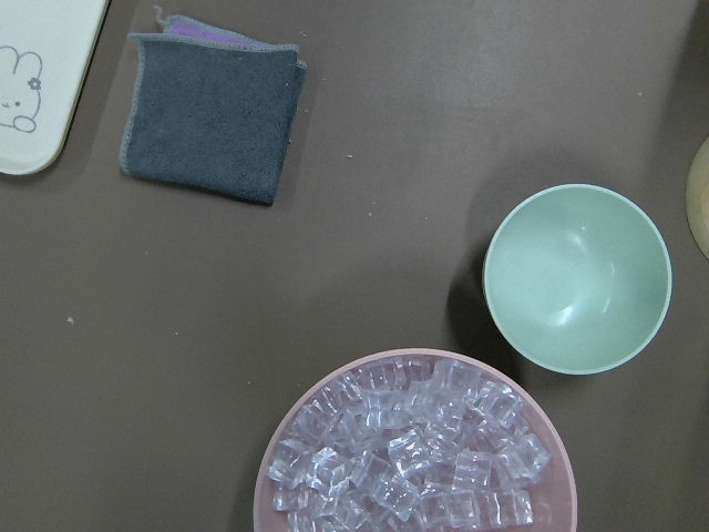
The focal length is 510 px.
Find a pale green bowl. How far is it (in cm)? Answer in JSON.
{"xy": [577, 276], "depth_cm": 40.7}
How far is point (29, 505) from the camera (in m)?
0.399
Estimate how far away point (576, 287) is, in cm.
40.7
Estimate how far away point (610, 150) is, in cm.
42.2
